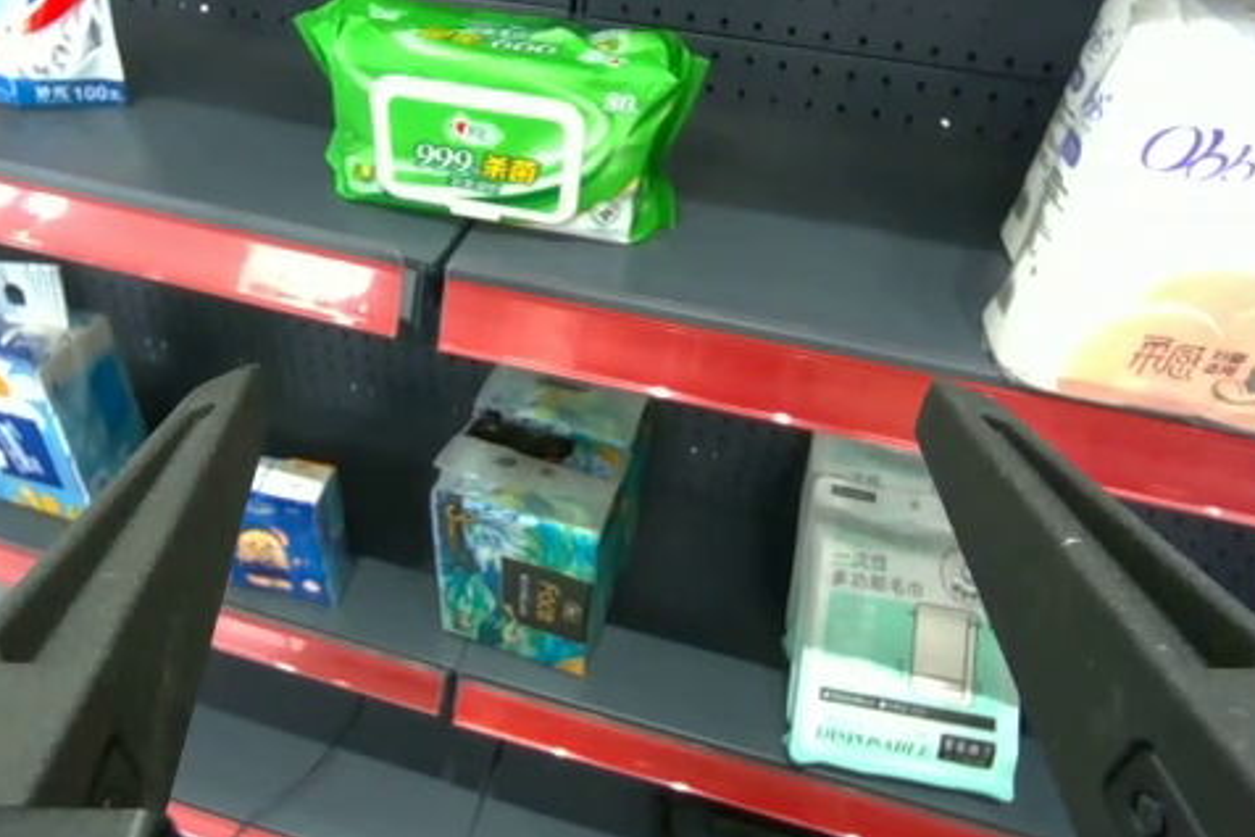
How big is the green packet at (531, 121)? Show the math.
Physical size ≈ 18.1 cm
Edge pixels: (332, 93), (671, 141)
Apparent size = √((671 − 332)² + (141 − 93)²) = 342 px
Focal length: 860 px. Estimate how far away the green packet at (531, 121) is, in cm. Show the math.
Depth = focal length × physical size ÷ apparent size = 860 × 18.1 ÷ 342 = 45.5 cm
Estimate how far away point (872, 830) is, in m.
0.673
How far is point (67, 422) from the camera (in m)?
0.703
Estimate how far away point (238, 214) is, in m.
0.479
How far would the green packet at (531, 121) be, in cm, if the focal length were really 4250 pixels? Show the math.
Depth = focal length × physical size ÷ apparent size = 4250 × 18.1 ÷ 342 = 224.9 cm
